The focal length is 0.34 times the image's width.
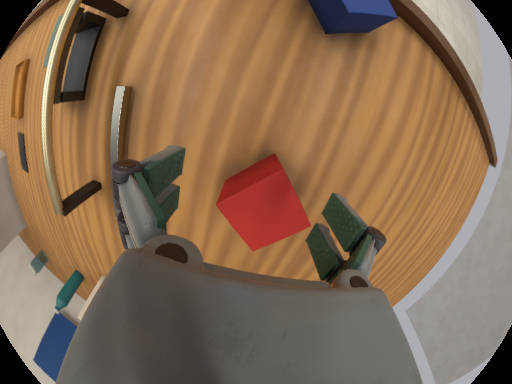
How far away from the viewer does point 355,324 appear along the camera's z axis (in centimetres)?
2.8

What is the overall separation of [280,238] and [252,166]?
0.11 metres

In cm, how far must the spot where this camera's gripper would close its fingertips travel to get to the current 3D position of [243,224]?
9.4

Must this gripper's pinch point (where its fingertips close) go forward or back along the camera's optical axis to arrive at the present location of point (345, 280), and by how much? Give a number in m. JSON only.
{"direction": "back", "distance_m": 0.084}

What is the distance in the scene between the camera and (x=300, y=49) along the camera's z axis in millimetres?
185

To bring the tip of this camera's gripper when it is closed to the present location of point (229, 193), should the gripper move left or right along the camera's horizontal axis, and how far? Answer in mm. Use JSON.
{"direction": "left", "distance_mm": 30}

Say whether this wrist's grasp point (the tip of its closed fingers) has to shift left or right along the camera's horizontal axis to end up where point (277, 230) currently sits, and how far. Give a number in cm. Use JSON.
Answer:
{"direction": "right", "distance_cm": 3.0}

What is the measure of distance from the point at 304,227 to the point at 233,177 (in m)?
0.13

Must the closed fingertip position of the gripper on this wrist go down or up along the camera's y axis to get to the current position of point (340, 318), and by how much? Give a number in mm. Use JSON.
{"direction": "down", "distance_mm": 23}

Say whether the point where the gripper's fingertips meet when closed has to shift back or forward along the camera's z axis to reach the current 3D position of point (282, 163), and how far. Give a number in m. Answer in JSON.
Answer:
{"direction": "forward", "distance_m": 0.134}

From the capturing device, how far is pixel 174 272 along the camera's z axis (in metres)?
0.03

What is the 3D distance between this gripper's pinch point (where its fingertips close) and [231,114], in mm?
158

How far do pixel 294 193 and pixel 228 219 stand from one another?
0.09 m

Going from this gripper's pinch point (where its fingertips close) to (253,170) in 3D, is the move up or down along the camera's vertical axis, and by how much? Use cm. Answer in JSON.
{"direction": "up", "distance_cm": 3.6}

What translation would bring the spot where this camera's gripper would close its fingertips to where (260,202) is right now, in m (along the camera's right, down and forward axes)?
(0.007, 0.006, 0.073)

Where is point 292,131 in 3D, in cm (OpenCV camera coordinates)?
(5.4, -8.9, 24.2)

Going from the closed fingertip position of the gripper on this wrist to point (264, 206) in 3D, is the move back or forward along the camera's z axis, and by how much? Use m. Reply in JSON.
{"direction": "forward", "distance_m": 0.075}

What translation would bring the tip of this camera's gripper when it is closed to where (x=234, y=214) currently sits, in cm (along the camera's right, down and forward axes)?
(-2.4, 2.1, 8.0)

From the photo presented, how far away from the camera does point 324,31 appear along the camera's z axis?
166 mm

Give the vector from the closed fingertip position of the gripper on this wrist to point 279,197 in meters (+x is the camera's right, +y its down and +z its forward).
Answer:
(0.029, 0.000, 0.070)
